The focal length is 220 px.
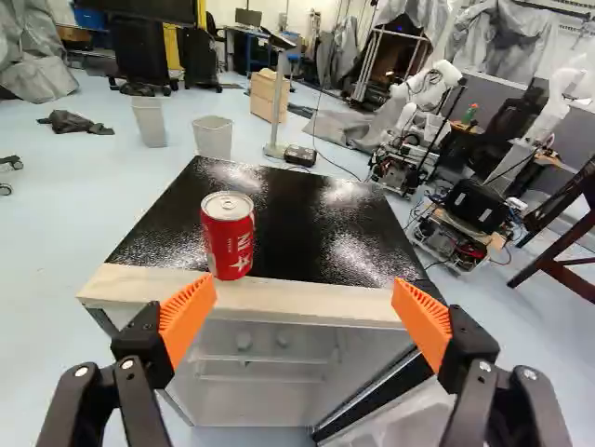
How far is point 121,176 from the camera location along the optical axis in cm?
173.2

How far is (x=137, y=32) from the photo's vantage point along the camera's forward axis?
9.469 ft

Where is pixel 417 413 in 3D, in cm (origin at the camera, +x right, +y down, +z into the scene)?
(14.3, 23.2, 28.2)

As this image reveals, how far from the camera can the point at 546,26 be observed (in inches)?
94.31

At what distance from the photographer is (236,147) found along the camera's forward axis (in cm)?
251.8

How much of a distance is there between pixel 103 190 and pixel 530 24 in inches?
183.08

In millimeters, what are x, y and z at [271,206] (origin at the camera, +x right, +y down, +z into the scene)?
(-71, -53, 447)

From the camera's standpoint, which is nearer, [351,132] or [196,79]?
[351,132]

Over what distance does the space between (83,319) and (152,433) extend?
1269mm

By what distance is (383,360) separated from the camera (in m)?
0.39

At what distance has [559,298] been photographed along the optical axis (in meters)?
1.60

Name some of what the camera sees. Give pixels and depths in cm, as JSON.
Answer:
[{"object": "red can", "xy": [228, 236], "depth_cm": 26.0}]

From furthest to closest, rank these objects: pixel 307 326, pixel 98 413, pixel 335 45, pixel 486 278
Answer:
pixel 335 45 > pixel 486 278 > pixel 307 326 > pixel 98 413

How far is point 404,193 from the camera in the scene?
232.7 cm

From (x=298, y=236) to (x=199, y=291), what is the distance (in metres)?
0.25

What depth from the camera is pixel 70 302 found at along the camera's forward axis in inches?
38.12

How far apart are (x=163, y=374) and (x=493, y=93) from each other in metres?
3.66

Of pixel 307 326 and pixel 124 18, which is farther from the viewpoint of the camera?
pixel 124 18
